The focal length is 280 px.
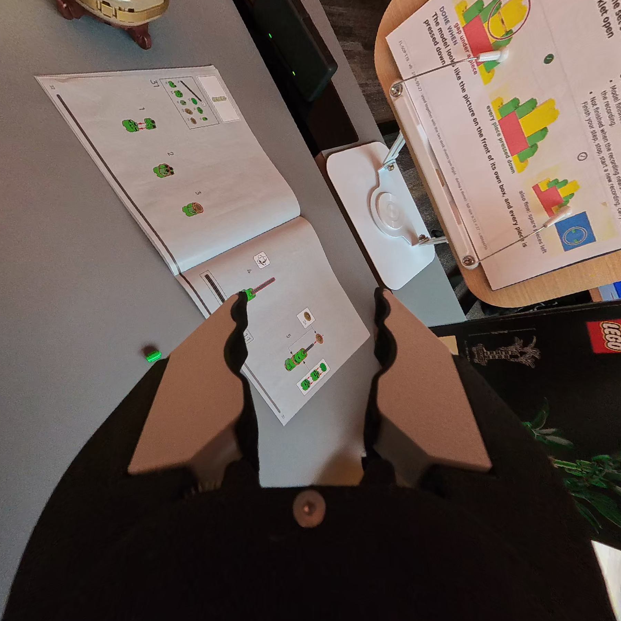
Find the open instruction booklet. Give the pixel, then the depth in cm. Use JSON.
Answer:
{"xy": [205, 172], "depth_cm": 30.6}

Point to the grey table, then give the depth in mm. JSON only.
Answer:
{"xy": [55, 272], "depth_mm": 227}

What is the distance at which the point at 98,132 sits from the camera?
26.0 centimetres

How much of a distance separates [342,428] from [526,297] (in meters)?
0.262

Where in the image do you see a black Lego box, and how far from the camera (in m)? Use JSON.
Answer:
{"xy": [555, 379], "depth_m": 0.233}

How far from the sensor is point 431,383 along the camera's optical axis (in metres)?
0.080

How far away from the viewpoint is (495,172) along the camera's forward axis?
27.9 centimetres

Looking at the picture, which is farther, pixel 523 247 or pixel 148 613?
pixel 523 247

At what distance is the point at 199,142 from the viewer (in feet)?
1.020

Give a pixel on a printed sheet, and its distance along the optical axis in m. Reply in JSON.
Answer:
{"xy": [541, 129], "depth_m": 0.254}

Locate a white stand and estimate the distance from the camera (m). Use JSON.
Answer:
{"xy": [387, 215], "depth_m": 0.446}

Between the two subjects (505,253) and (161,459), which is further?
(505,253)

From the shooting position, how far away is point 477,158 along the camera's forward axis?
28.1 centimetres

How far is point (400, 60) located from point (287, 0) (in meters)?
0.182

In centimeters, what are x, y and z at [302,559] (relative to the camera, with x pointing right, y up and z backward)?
(-0.1, -4.0, -4.3)

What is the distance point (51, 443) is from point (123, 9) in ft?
1.194

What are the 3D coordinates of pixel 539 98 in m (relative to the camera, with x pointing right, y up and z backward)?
(0.204, 0.188, -0.248)

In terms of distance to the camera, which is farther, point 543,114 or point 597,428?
point 543,114

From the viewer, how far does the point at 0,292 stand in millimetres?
209

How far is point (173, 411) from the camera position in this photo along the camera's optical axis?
7.3 centimetres

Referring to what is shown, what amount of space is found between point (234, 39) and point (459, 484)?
1.643 ft

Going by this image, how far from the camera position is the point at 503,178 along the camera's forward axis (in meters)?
0.278
